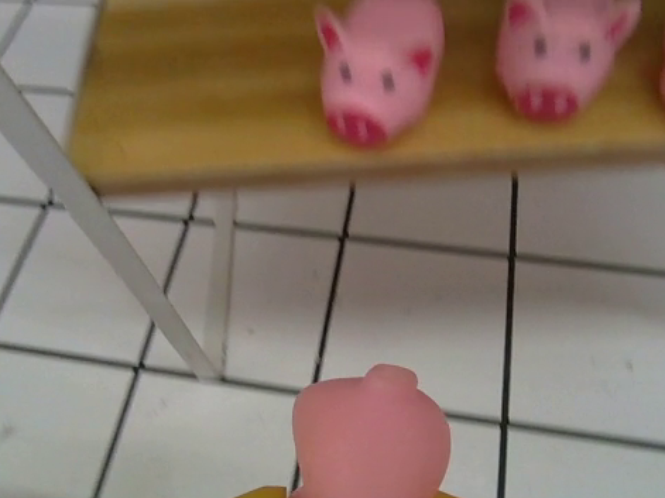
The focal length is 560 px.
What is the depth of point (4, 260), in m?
0.351
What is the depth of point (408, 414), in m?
0.089
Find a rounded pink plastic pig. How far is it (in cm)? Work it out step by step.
Pixel: (566, 26)
Edge pixels: (505, 9), (612, 68)
Span in pixels = √((612 − 505)² + (68 − 9)²) = 122 px
Physical span ≈ 3.3 cm
Depth = focal length × physical span ÷ span in pixels = 560 × 3.3 ÷ 122 = 15.1 cm
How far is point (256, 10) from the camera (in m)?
0.193
